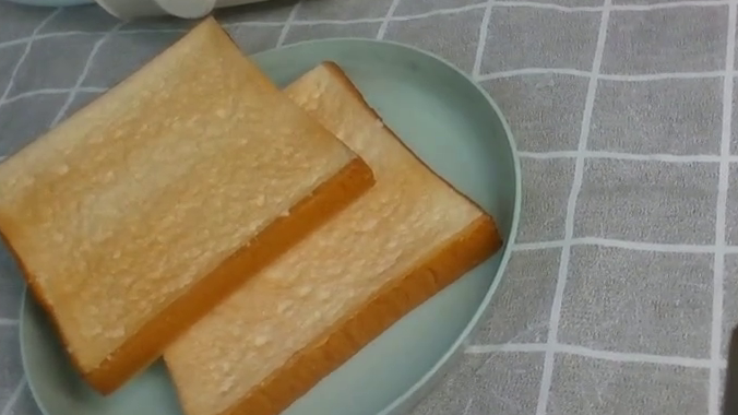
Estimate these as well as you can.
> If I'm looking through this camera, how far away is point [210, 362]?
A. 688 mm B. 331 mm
B. 331 mm
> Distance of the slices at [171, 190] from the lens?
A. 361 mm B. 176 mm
A. 361 mm
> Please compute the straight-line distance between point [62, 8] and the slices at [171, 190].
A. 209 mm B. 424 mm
A. 209 mm
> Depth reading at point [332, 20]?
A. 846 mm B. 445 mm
B. 445 mm
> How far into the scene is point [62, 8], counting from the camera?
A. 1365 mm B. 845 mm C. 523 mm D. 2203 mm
C. 523 mm
